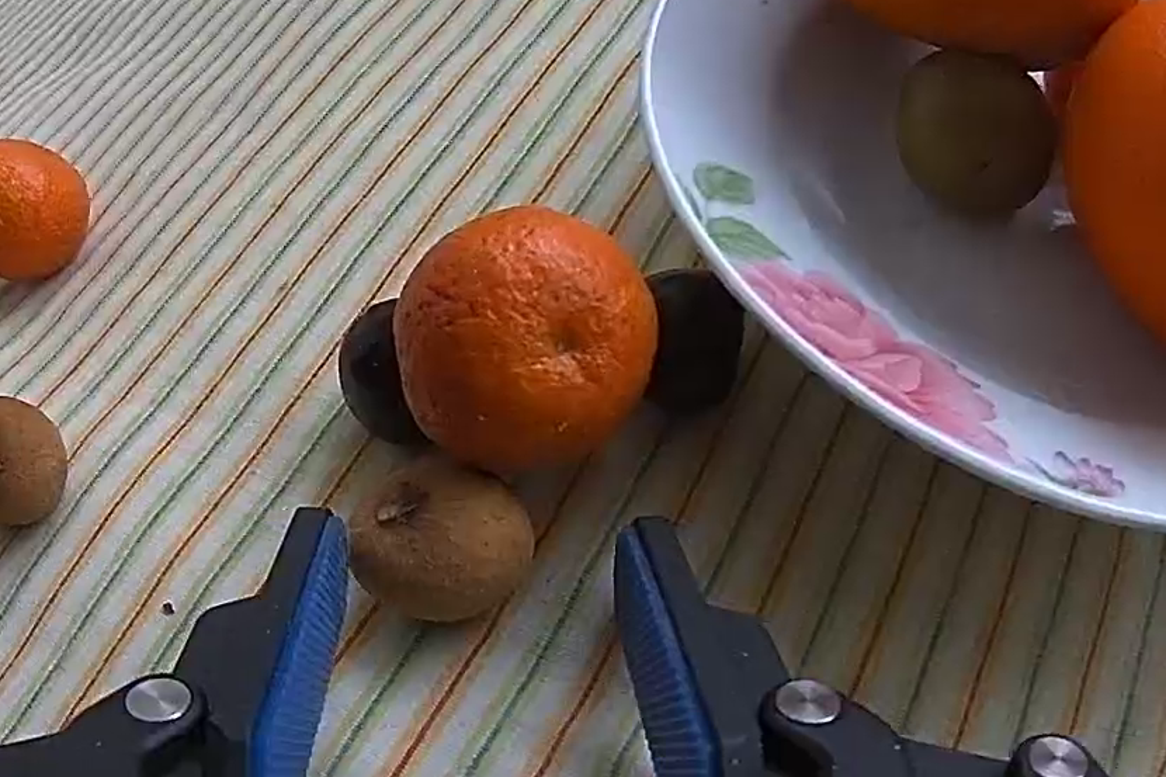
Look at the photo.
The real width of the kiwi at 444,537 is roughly 2.4 centimetres.
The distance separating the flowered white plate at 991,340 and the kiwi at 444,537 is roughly 9.7 centimetres.
